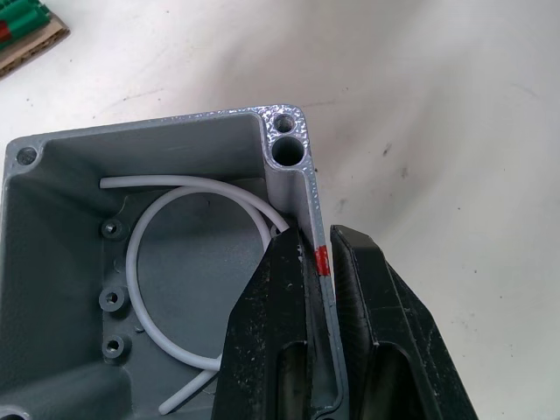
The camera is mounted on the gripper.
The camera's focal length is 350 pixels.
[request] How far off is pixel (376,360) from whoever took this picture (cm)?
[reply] 6.0
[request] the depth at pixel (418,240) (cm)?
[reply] 13.1
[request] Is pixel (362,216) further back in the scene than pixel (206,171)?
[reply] Yes.
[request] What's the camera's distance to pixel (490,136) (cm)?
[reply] 14.1
